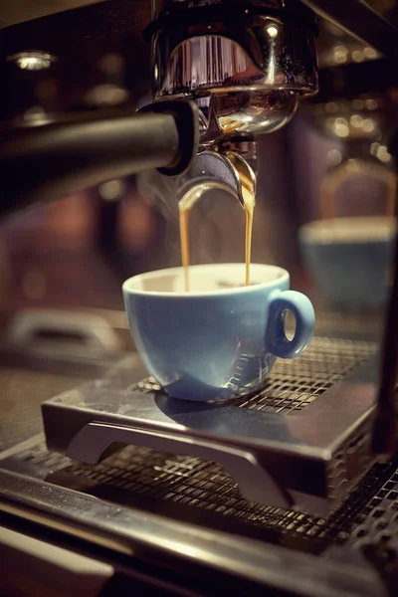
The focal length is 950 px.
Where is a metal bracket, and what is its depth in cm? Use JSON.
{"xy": [182, 447], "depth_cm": 45.1}
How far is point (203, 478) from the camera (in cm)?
47.8
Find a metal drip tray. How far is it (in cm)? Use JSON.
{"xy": [240, 433], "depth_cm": 44.3}
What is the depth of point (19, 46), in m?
0.533
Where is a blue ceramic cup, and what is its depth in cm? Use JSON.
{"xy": [215, 327], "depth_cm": 47.0}
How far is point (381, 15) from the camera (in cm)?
49.6
